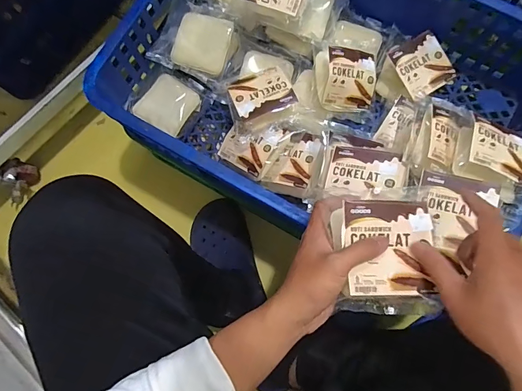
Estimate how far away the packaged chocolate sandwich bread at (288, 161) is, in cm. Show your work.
Edge pixels: (302, 131), (285, 195)
Physical size ~ 10.3 cm
Apparent size = sqrt((302 - 285)**2 + (195 - 131)**2) = 66 px
Focal length ~ 360 px
Distance = focal length * physical size / apparent size = 360 * 10.3 / 66 = 56.2 cm
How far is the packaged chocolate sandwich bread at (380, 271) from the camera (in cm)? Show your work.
Edge pixels: (386, 199), (386, 315)
Physical size ~ 11.2 cm
Apparent size = 315 - 199 = 116 px
Distance = focal length * physical size / apparent size = 360 * 11.2 / 116 = 34.8 cm
